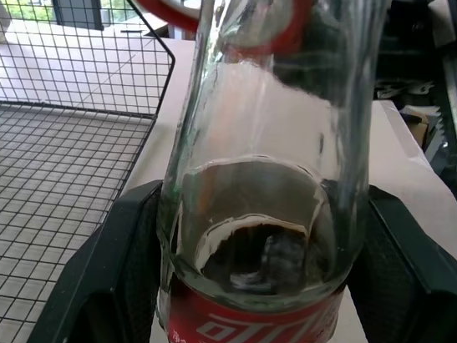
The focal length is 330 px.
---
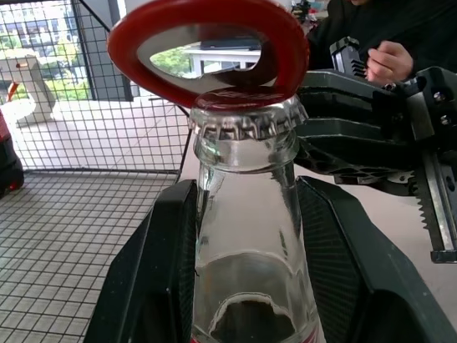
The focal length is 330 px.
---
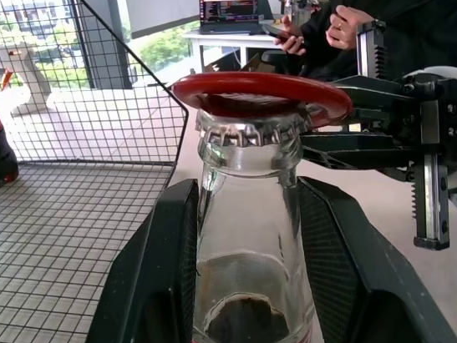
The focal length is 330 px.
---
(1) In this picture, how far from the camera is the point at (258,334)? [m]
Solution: 0.105 metres
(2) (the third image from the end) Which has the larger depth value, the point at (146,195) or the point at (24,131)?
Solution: the point at (24,131)
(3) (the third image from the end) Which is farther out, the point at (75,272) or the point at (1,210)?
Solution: the point at (1,210)
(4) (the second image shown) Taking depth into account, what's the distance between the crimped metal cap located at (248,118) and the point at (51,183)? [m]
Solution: 0.363 metres
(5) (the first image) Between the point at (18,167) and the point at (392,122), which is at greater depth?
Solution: the point at (392,122)
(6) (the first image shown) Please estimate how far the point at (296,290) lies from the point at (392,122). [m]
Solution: 0.364 metres
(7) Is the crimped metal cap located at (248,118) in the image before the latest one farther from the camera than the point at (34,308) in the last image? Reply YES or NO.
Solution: NO
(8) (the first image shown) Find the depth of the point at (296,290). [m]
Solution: 0.067 metres
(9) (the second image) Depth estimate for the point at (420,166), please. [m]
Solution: 0.137 metres
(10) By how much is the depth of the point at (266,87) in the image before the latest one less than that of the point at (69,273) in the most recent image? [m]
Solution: 0.171 metres
